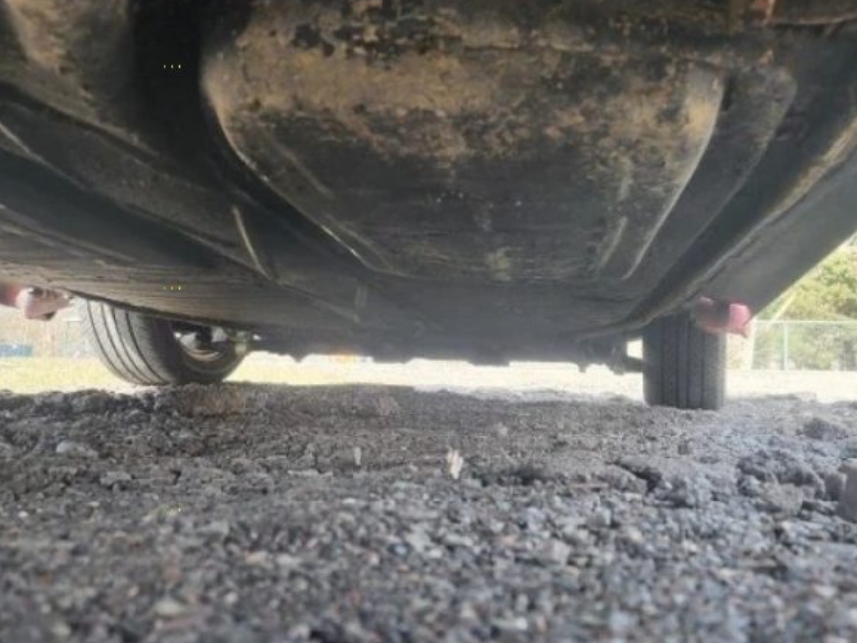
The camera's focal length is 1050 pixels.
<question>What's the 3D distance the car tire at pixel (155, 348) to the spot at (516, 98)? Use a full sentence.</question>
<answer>The car tire at pixel (155, 348) and the spot at (516, 98) sit about 1604 millimetres from each other.</answer>
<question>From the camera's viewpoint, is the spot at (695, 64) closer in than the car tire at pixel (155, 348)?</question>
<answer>Yes</answer>
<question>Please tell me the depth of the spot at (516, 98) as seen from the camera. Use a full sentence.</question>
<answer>Looking through the camera, the spot at (516, 98) is about 674 millimetres away.</answer>
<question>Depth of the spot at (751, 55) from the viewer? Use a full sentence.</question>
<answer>The spot at (751, 55) has a depth from the camera of 681 millimetres.</answer>
